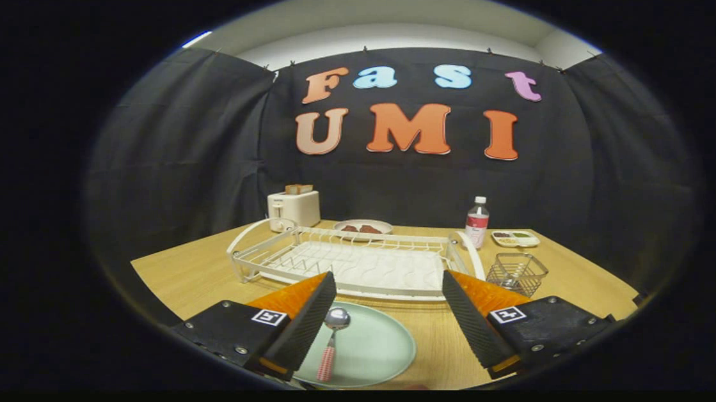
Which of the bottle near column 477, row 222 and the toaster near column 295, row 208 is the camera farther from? the toaster
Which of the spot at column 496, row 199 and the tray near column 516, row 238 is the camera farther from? the spot at column 496, row 199
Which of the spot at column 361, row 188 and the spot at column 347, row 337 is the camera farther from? the spot at column 361, row 188
